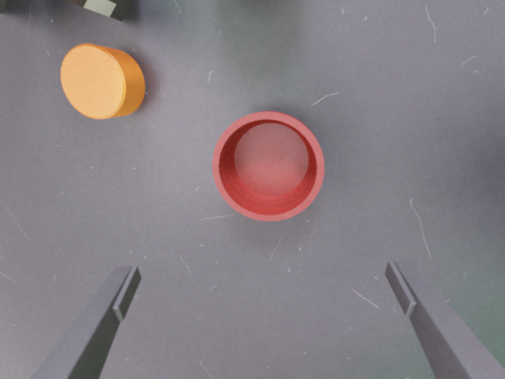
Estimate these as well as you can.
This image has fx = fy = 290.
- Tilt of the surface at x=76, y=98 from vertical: 90°
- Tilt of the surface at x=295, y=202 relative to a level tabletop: 84°
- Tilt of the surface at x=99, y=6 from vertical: 0°
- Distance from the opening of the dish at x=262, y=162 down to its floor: 2 cm
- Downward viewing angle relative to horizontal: 69°
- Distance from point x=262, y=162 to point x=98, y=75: 11 cm
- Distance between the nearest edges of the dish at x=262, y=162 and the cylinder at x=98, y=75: 6 cm
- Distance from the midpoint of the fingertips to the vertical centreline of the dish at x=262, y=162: 2 cm
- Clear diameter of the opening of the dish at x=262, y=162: 6 cm
